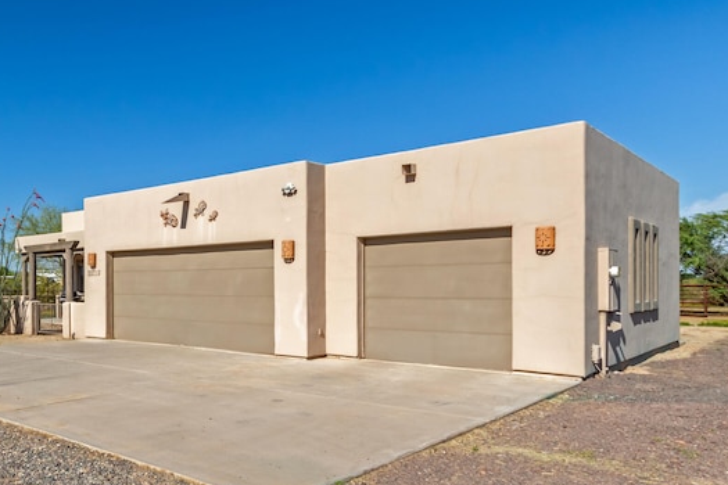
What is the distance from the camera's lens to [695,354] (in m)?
13.0

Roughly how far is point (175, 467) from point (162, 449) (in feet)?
1.91

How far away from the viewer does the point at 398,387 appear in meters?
8.57

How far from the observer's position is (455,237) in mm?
10579

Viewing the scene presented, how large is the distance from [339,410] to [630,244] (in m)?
6.91

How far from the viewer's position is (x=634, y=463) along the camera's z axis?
518 centimetres

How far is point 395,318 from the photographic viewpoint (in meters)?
11.2

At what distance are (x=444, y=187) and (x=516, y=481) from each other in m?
6.52

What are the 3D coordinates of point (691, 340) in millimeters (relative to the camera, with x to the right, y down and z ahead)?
(8627, 2589, 16188)

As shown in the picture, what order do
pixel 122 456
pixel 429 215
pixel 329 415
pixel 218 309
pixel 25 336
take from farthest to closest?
1. pixel 25 336
2. pixel 218 309
3. pixel 429 215
4. pixel 329 415
5. pixel 122 456

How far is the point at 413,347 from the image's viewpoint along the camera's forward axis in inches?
432

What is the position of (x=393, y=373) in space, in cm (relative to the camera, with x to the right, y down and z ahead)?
(48, 216, 986)

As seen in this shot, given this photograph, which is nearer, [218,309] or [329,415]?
[329,415]

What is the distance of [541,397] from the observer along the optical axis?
790cm

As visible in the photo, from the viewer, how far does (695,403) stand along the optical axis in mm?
7647

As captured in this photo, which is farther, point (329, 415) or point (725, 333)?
point (725, 333)

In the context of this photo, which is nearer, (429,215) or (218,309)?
(429,215)

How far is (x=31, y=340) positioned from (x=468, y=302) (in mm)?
12076

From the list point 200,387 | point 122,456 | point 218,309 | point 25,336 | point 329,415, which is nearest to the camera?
point 122,456

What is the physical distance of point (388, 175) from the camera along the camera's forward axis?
11181 millimetres

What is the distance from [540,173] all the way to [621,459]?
17.2 ft

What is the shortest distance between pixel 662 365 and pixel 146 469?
9788mm

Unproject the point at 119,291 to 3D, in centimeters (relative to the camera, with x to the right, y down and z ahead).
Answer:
(-649, 131, 1561)
